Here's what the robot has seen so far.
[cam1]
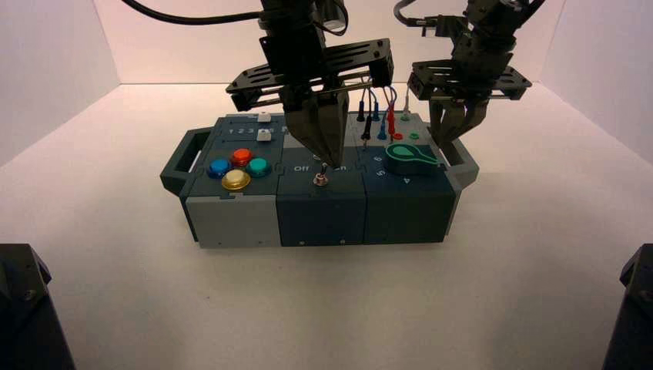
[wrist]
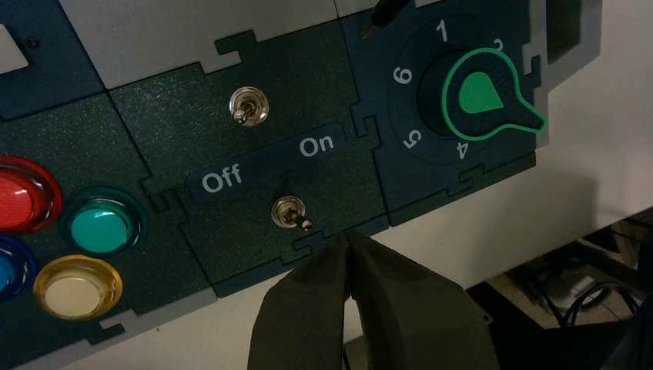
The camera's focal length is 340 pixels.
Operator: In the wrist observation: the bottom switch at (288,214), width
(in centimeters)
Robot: About 1.7 cm
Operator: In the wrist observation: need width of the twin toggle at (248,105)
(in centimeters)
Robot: About 1.8 cm
